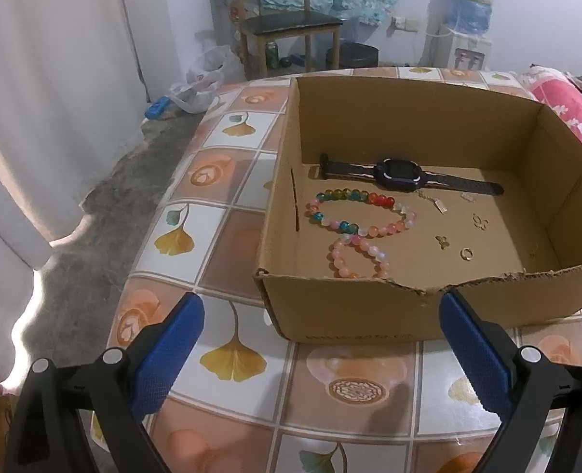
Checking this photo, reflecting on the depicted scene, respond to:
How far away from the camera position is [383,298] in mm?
137

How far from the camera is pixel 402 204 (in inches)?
11.11

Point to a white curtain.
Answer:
(6, 99)

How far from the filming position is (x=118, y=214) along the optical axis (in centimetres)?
98.8

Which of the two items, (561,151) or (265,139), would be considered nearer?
(561,151)

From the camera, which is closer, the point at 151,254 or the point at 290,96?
the point at 290,96

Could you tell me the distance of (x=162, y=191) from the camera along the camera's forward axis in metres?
1.040

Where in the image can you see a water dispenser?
(470, 18)

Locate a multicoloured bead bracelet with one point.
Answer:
(359,212)

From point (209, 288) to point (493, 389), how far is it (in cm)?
23.3

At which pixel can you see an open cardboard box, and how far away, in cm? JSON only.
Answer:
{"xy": [368, 306], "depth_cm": 14.6}

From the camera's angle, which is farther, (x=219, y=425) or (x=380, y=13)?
(x=380, y=13)

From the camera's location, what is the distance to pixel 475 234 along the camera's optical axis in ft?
0.844

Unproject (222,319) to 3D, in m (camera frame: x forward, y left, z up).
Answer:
(0.236, 0.058, -0.069)

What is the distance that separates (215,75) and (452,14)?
1.364 metres

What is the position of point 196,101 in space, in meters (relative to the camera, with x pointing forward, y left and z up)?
(1.261, 0.467, 0.634)

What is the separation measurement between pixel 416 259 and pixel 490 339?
0.615 ft

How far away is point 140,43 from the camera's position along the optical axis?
1.179 m

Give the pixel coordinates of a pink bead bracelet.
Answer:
[359,255]

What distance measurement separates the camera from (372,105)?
0.889 feet

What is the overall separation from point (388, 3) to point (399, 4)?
65 millimetres

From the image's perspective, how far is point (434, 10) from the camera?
1223 millimetres

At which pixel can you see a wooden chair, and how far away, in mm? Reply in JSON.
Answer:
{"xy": [282, 18], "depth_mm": 1081}
